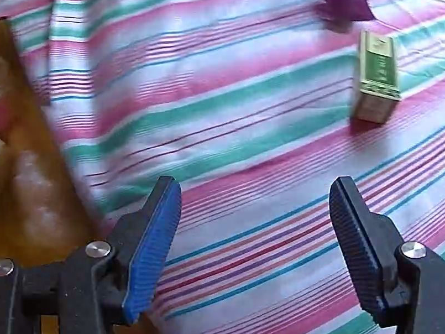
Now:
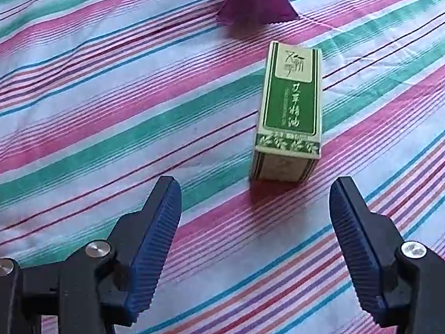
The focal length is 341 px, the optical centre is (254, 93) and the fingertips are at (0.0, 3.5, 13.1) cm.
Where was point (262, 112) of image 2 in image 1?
[362, 72]
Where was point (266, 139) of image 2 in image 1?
[366, 85]
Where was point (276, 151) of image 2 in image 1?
[373, 93]
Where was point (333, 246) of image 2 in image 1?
[405, 166]
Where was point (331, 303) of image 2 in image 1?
[406, 204]
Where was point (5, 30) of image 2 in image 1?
[142, 5]
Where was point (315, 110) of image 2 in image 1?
[395, 73]
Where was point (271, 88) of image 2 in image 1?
[365, 57]
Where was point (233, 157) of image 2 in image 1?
[337, 104]
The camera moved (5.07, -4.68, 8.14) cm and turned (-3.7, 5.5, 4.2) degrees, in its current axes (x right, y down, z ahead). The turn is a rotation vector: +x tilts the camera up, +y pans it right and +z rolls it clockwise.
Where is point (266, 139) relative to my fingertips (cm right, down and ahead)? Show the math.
Same point in image 1: (366, 85)
Lens distortion: small
Corrected for the turn = (366, 85) rotated by (3.7, -5.5, -4.2) degrees = (329, 57)
Disparity in y = 57 - 139 = -82 px
Pixels from centre = 57 - 93 = -36 px
Depth = (focal length · move down - pixels from centre · move ahead) / disparity = (341 · (-4.68) - (-36) · 8.14) / (-82) = (-1595.88 - (-293.04)) / (-82) = -1302.84 / (-82) = 15.9 cm
Right of the camera = (x - centre x) · depth / focal length = (266 - 254) · 15.9 / 341 = 0.6 cm
Down from the camera = (y - centre y) · depth / focal length = (139 - 93) · 15.9 / 341 = 2.1 cm
From the fingertips = (right, down, depth) - fingertips = (0.6, 2.1, 15.9) - (0.0, 3.5, 13.1) = (0.6, -1.4, 2.8) cm
Would the fingertips close on that exact spot? no
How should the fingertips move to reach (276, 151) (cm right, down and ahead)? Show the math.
Same point in image 1: (373, 93)
Lens distortion: small
Corrected for the turn = (373, 93) rotated by (3.7, -5.5, -4.2) degrees = (337, 64)
Disparity in y = 64 - 151 = -87 px
Pixels from centre = 64 - 93 = -29 px
Depth = (focal length · move down - pixels from centre · move ahead) / disparity = (341 · (-4.68) - (-29) · 8.14) / (-87) = (-1595.88 - (-236.06)) / (-87) = -1359.82 / (-87) = 15.6 cm
Right of the camera = (x - centre x) · depth / focal length = (276 - 254) · 15.6 / 341 = 1.0 cm
Down from the camera = (y - centre y) · depth / focal length = (151 - 93) · 15.6 / 341 = 2.7 cm
From the fingertips = (right, down, depth) - fingertips = (1.0, 2.7, 15.6) - (0.0, 3.5, 13.1) = (1.0, -0.8, 2.5) cm
Would the fingertips close on that exact spot? no
